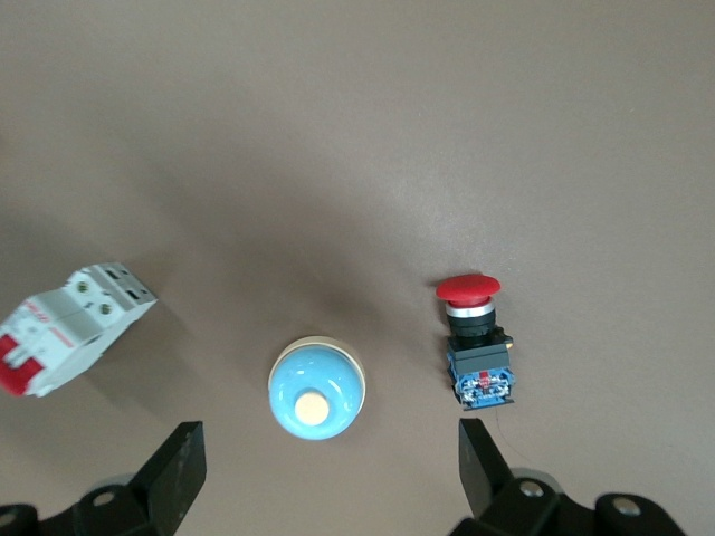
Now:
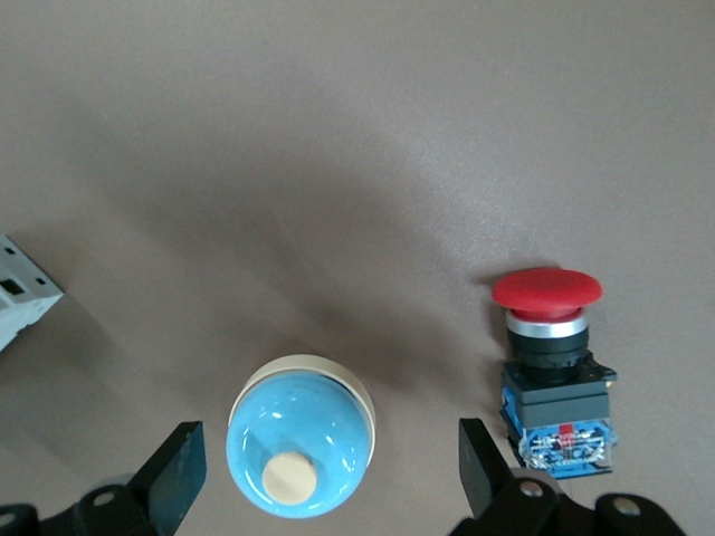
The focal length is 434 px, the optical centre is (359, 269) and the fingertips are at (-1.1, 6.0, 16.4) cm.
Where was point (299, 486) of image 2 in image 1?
[318, 413]
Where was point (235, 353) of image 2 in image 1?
[271, 336]
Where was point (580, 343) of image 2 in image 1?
[489, 319]
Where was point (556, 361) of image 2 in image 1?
[474, 331]
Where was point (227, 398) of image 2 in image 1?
[265, 367]
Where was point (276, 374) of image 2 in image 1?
[300, 348]
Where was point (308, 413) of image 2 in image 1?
[321, 371]
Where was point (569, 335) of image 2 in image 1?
[481, 315]
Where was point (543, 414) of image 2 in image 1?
[469, 366]
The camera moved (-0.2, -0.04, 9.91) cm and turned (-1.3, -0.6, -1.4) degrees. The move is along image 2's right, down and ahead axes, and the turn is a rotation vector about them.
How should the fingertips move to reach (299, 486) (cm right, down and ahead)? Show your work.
In image 1: (318, 413)
Lens distortion: small
Corrected for the turn = (318, 413) rotated by (1.3, 0.6, 1.4) degrees = (320, 401)
Disparity in y = 401 - 486 = -85 px
Pixels from centre = 401 - 269 = 132 px
Depth = (focal length · move down - pixels from centre · move ahead) / disparity = (434 · (-0.04) - 132 · 9.91) / (-85) = (-17.36 - 1308.12) / (-85) = -1325.48 / (-85) = 15.6 cm
Right of the camera = (x - centre x) · depth / focal length = (299 - 359) · 15.6 / 434 = -2.2 cm
Down from the camera = (y - centre y) · depth / focal length = (486 - 269) · 15.6 / 434 = 7.8 cm
From the fingertips = (right, down, depth) - fingertips = (-2.2, 7.8, 15.6) - (-1.1, 6.0, 16.4) = (-1.1, 1.8, -0.8) cm
Is that point where the fingertips would close? maybe
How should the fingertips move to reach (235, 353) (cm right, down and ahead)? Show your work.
In image 1: (271, 336)
Lens distortion: small
Corrected for the turn = (271, 336) rotated by (1.3, 0.6, 1.4) degrees = (275, 324)
Disparity in x = 275 - 235 = 40 px
Pixels from centre = 275 - 359 = -84 px
Depth = (focal length · move right - pixels from centre · move ahead) / disparity = (434 · (-0.2) - (-84) · 9.91) / 40 = (-86.8 - (-832.44)) / 40 = 745.64 / 40 = 18.6 cm
Right of the camera = (x - centre x) · depth / focal length = (235 - 359) · 18.6 / 434 = -5.3 cm
Down from the camera = (y - centre y) · depth / focal length = (353 - 269) · 18.6 / 434 = 3.6 cm
From the fingertips = (right, down, depth) - fingertips = (-5.3, 3.6, 18.6) - (-1.1, 6.0, 16.4) = (-4.2, -2.4, 2.2) cm
Is that point where the fingertips would close? no
